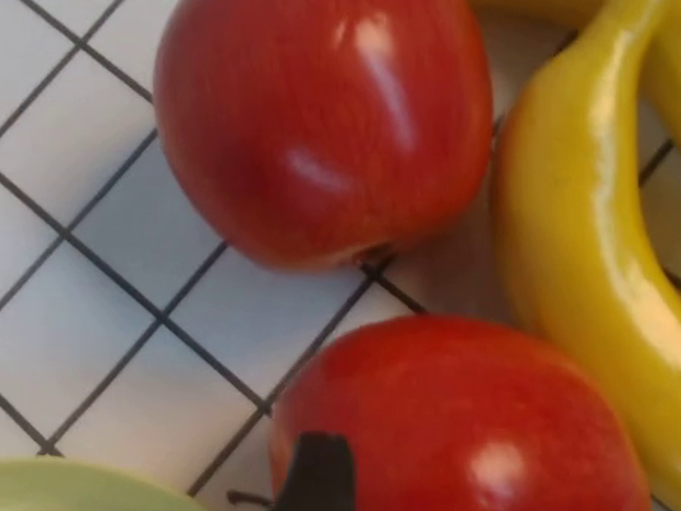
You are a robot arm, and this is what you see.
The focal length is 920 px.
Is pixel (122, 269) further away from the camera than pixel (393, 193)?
Yes
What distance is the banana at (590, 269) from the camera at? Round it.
0.22 m or so.
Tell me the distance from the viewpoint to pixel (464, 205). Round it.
Around 0.22 m.
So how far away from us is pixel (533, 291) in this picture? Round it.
It's roughly 0.22 m from the lens.
